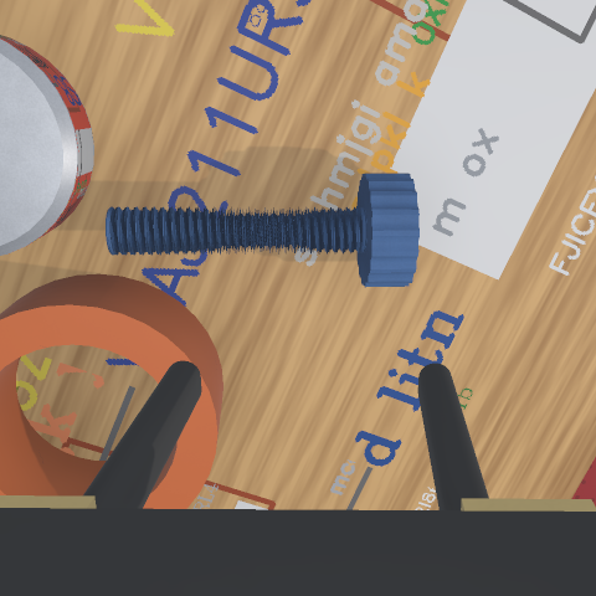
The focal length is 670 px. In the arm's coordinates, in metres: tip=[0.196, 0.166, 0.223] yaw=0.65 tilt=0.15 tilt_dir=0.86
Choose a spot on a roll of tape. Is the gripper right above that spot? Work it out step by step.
Roll of tape: pixel (68, 312)
Spot straight below the gripper: (285, 245)
Offset right in the image ≈ -0.081 m
Offset up in the image ≈ -0.020 m
Image right, in the arm's axes = (cos(yaw), sin(yaw)) = (cos(0.65), sin(0.65)) = (0.796, 0.605)
Image up, in the arm's axes = (-sin(yaw), cos(yaw)) = (-0.605, 0.796)
Move = offset right * image right + offset up * image up = -0.081 * (0.796, 0.605) + (-0.020) * (-0.605, 0.796) = (-0.052, -0.065) m
New position = tip + move = (0.196, 0.166) + (-0.052, -0.065) = (0.144, 0.101) m
Distance to move = sqrt((-0.052)^2 + (-0.065)^2) = 0.083 m
Lined up (within 0.02 m)? 0.083 >= 0.02, so no
